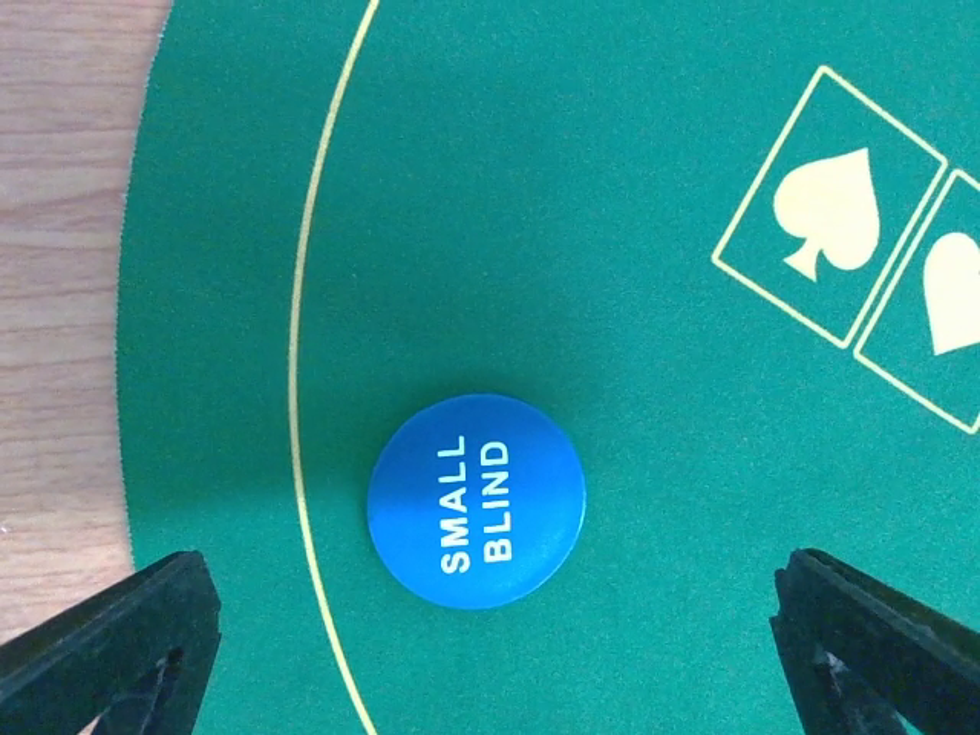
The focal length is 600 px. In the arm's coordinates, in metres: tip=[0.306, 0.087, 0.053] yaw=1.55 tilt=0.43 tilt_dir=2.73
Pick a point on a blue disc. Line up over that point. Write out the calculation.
Blue disc: at (478, 483)
Going straight down, the gripper lands at: (465, 521)
Error right in the picture ≈ 0.003 m
Error up in the picture ≈ 0.008 m
Picture right, in the arm's axes = (cos(yaw), sin(yaw)) = (cos(1.55), sin(1.55)) = (0.021, 1.000)
Picture up, in the arm's axes = (-sin(yaw), cos(yaw)) = (-1.000, 0.021)
Move = error right × picture right + error up × picture up = 0.003 × (0.021, 1.000) + 0.008 × (-1.000, 0.021) = (-0.008, 0.003) m
New position = tip + move = (0.306, 0.087) + (-0.008, 0.003) = (0.298, 0.090) m
Length of the move = √((-0.008)² + 0.003²) = 0.009 m
Lined up to begin with (within 0.02 m)? 0.009 < 0.02, so yes
